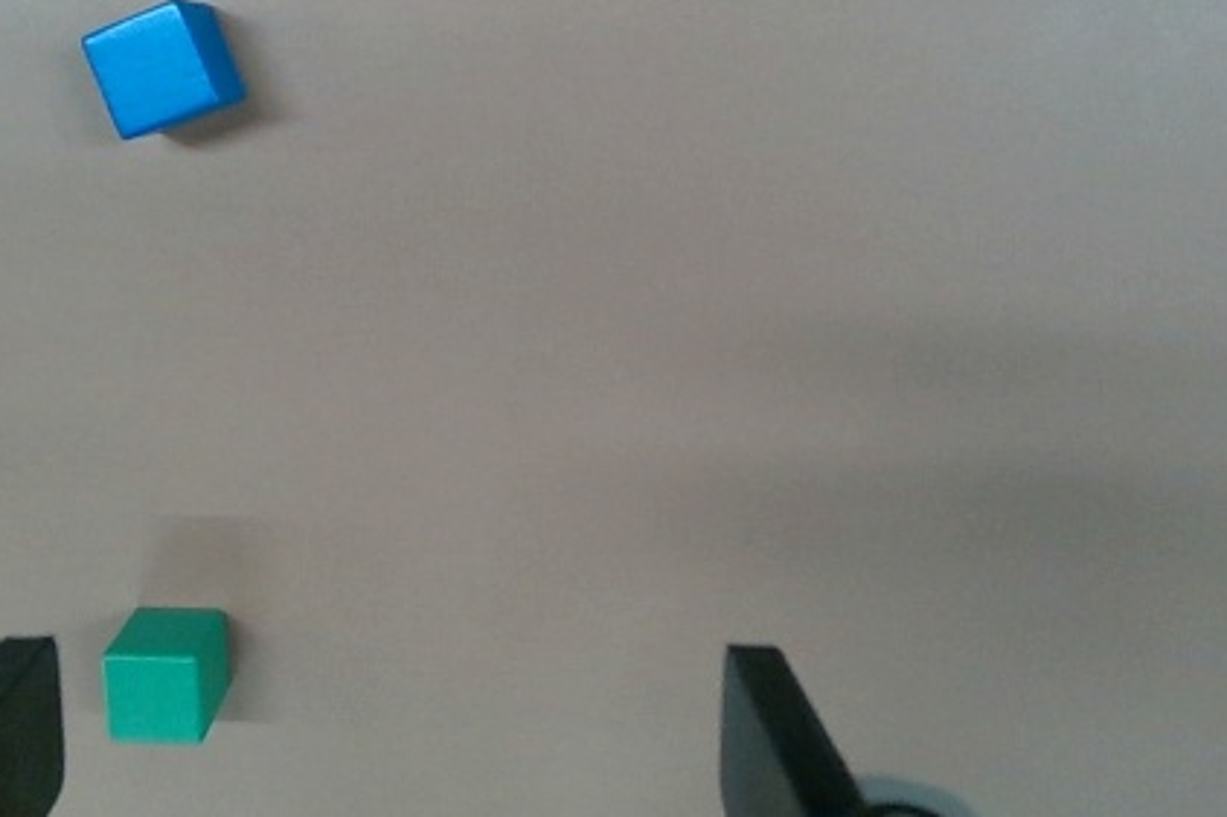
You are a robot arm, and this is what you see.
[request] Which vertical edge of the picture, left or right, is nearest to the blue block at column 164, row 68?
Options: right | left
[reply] left
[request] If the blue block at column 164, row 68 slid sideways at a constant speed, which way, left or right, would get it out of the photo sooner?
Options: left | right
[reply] left
